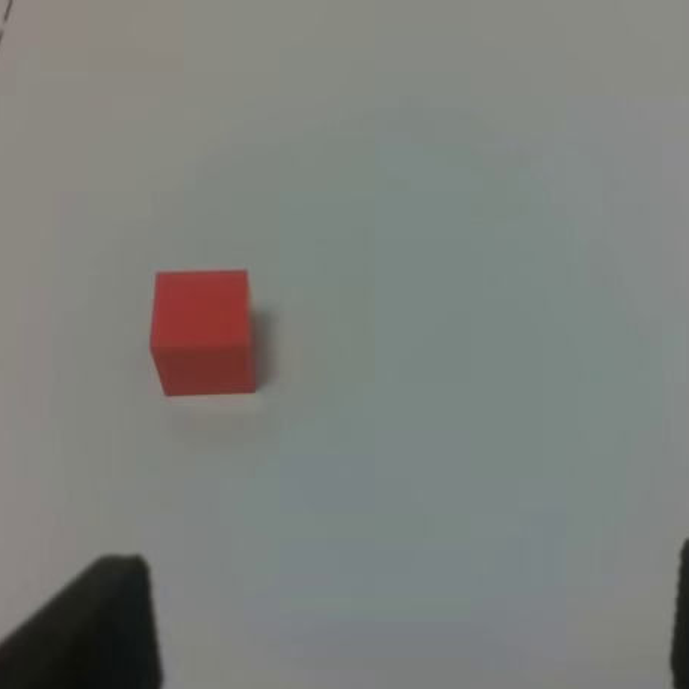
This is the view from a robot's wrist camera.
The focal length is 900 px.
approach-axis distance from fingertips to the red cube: 25 cm
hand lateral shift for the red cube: 8 cm to the left
